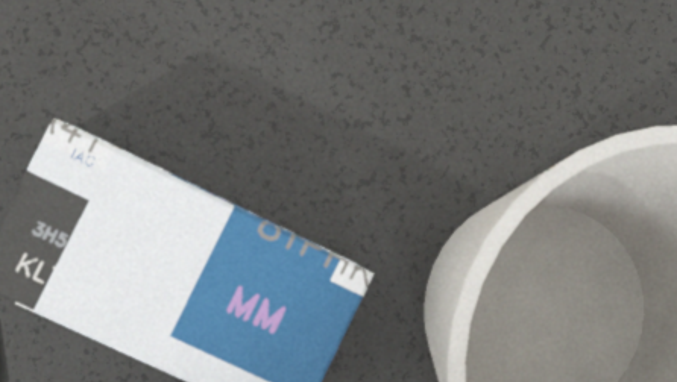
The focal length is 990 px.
Input: In terms of distance to the camera, which is greater: the spot at pixel (x=225, y=128) or the box at (x=172, y=275)?
Output: The spot at pixel (x=225, y=128)
Input: Relative to the camera, is the spot at pixel (x=383, y=369) nearer than the spot at pixel (x=220, y=378)? Yes or no?
Output: No
Input: Between the cup at (x=650, y=346) and the box at (x=172, y=275), how far is it (m)?
Output: ~0.120 metres
Input: Can you tell how far the spot at pixel (x=243, y=38) is from the camera (m)?
Output: ~0.239 metres
Input: Estimate depth: the cup at (x=650, y=346). (in m)
Output: ~0.243 metres
